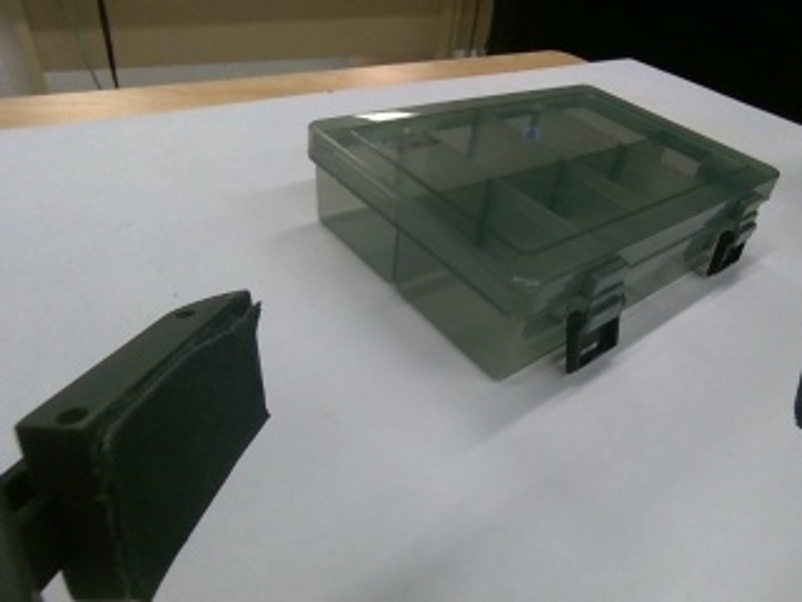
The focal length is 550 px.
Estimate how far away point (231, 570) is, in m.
0.132
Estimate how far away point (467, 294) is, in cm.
19.1
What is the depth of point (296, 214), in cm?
26.1
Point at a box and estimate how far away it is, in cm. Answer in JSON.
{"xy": [532, 206], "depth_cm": 21.6}
